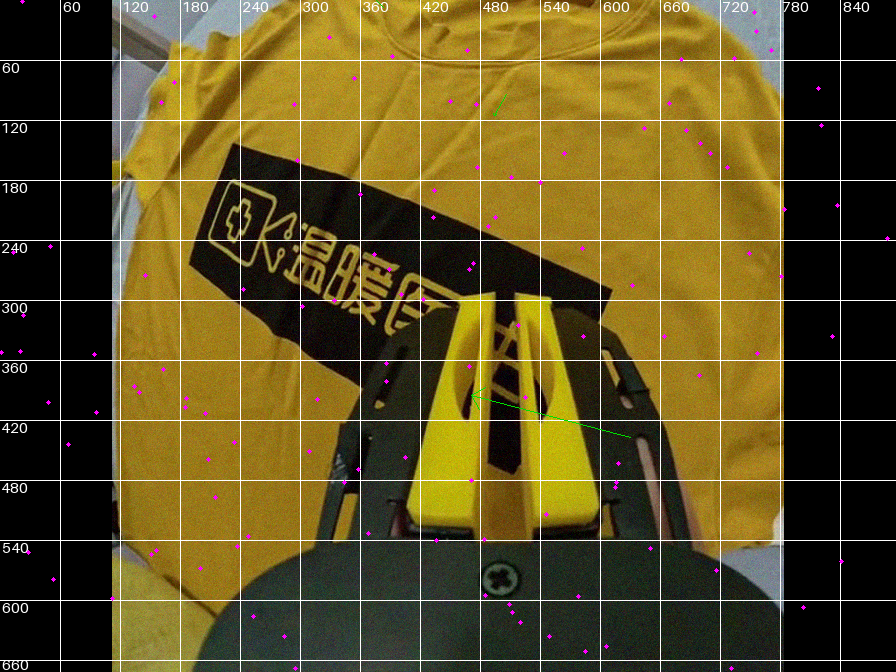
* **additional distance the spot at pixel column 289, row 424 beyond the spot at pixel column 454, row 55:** 5 cm.
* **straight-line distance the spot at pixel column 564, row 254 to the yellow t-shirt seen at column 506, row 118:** 8 cm.
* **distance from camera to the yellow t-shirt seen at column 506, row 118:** 17 cm.
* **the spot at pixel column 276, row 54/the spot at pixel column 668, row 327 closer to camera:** The spot at pixel column 668, row 327.
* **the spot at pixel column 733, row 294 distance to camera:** 14 cm.
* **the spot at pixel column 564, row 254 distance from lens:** 16 cm.
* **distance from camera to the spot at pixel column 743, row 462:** 13 cm.
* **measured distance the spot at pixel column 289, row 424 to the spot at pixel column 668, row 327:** 24 cm.
